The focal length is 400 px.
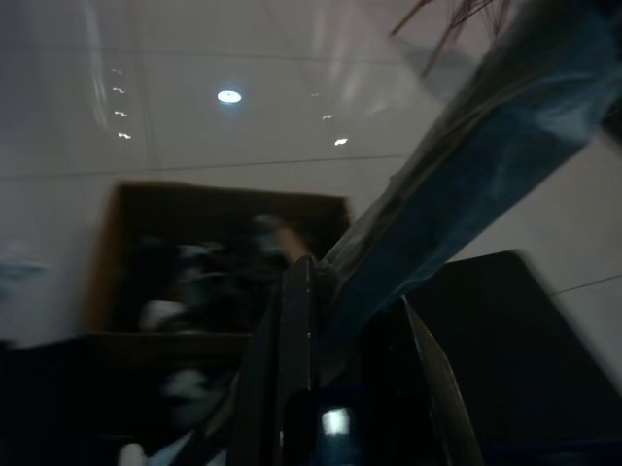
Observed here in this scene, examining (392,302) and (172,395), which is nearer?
(392,302)

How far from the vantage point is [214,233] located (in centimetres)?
75.6

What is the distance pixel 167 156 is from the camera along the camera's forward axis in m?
0.89

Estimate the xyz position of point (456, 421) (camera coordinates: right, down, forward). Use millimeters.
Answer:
(23, 31, 62)

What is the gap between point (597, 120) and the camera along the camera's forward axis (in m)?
0.06

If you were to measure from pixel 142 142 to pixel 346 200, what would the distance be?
0.50 metres

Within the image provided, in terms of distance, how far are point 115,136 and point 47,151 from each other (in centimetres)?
13.9

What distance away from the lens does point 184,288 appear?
633 mm

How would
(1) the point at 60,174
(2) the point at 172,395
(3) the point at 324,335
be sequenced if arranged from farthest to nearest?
(1) the point at 60,174, (2) the point at 172,395, (3) the point at 324,335

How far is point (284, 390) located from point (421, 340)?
26mm

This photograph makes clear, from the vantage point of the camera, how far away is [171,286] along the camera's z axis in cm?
65.5

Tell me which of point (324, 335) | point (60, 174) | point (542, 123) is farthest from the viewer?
point (60, 174)

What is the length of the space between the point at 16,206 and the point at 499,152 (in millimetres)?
940

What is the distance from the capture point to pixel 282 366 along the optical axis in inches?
2.54

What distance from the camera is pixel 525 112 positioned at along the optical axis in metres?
0.06

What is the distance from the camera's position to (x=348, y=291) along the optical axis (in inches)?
2.70

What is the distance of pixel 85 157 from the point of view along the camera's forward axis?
2.775 ft

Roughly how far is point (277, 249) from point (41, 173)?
53.0 centimetres

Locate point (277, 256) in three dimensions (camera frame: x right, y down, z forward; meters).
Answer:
(-0.062, 0.045, 0.712)

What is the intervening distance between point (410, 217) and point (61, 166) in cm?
95.0

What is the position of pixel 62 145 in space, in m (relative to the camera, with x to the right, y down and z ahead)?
(-0.543, -0.190, 0.852)

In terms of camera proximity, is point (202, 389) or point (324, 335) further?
point (202, 389)

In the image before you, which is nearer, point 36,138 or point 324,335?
point 324,335
